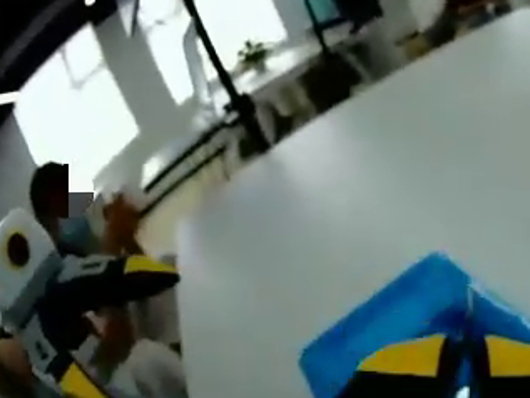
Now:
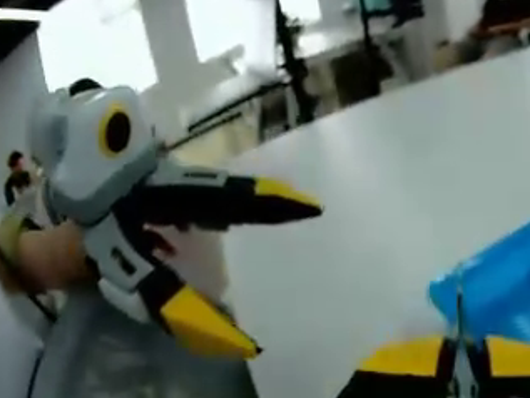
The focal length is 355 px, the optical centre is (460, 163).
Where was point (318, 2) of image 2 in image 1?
[281, 21]
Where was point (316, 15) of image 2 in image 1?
[281, 35]
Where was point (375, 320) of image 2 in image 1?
[288, 377]
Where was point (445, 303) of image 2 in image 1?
[313, 374]
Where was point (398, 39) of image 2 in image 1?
[358, 44]
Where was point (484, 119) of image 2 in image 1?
[415, 125]
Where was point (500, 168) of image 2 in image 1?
[422, 183]
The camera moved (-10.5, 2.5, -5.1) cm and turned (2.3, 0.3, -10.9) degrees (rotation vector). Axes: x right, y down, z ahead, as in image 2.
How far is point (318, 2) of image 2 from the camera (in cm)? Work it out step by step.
Match in image 1: (281, 21)
Lens distortion: too large to triangulate
Depth by eye ≈ 353.9 cm
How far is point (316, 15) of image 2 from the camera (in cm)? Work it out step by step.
Match in image 1: (281, 35)
Lens distortion: too large to triangulate
Depth by eye ≈ 358.7 cm
